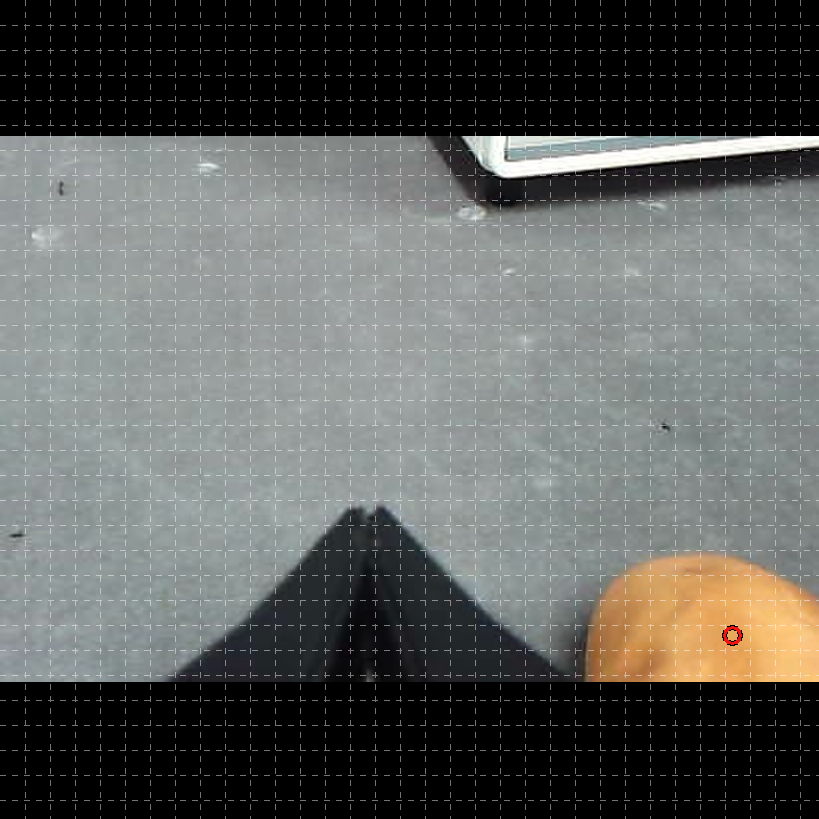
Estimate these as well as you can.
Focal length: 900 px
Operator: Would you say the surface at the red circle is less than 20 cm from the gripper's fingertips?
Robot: yes
